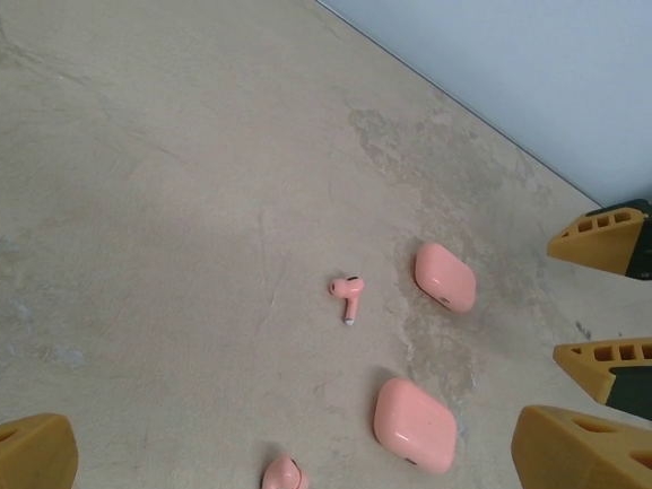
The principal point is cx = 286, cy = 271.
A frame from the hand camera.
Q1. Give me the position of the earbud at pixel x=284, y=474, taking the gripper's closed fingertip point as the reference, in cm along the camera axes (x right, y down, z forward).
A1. (-0.3, 6.4, 12.0)

